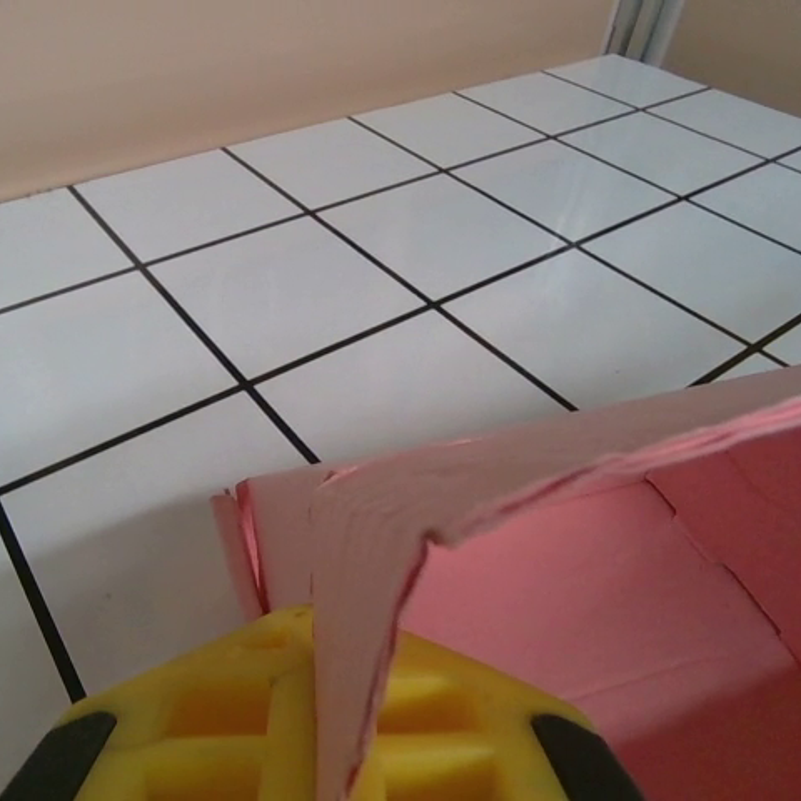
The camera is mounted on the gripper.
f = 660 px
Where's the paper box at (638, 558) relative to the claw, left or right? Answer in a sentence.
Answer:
To grasp the paper box, the jaws have to slide right.
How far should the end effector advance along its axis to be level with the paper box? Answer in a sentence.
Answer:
Along the tool axis, the paper box sits beyond the tool tip by 10 cm.
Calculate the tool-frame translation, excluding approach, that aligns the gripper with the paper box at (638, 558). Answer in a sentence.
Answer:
Aligning the claw with the paper box at (638, 558) in the gripper frame takes 10 cm right and 6 cm down.
